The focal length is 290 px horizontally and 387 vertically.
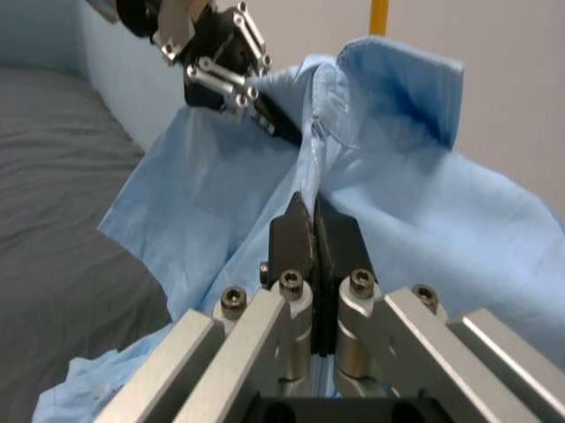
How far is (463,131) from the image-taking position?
57.0 cm

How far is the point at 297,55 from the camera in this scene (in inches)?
29.70

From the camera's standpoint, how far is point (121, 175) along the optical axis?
31.59 inches
